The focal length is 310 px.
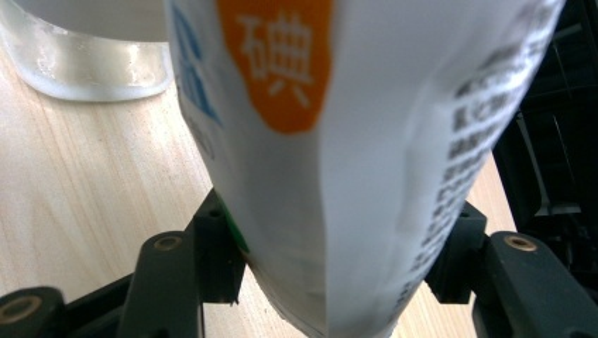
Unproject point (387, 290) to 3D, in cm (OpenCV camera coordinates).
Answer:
(1.9, 2.6, 6.6)

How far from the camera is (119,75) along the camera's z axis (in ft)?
0.533

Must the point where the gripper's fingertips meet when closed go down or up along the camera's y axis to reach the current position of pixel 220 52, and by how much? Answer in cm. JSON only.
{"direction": "up", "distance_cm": 2.2}

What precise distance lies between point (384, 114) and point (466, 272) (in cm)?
5.7

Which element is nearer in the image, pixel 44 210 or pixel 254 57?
pixel 254 57

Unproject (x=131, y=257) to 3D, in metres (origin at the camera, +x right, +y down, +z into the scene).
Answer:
(-0.084, 0.044, 0.153)

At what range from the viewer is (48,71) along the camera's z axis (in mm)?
142

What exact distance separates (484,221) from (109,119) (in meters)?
0.172

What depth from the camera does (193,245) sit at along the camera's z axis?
0.070 meters

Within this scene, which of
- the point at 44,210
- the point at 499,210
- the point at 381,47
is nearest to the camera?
the point at 381,47

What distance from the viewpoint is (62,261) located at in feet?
0.446

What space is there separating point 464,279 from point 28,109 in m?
0.186

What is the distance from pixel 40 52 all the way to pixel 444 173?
0.179 m

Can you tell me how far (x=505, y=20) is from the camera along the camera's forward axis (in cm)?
3.7

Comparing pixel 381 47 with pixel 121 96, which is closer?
pixel 381 47

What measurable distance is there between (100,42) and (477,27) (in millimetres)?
179

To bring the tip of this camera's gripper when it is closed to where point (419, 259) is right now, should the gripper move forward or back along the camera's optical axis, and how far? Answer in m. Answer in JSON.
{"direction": "back", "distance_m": 0.050}

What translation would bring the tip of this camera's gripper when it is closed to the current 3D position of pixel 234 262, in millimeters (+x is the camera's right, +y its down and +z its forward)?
(-25, 18, -34)

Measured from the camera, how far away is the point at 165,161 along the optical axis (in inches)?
6.80

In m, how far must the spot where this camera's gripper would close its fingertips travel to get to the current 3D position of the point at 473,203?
0.354

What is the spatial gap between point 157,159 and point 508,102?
16.6 centimetres

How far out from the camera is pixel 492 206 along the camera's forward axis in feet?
1.398

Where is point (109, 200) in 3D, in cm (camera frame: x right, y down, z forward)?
(-9.4, 1.6, 15.2)

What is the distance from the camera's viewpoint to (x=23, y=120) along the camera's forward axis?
0.137 m

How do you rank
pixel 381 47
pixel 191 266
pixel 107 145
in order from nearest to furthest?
pixel 381 47 → pixel 191 266 → pixel 107 145

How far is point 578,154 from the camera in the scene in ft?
3.202
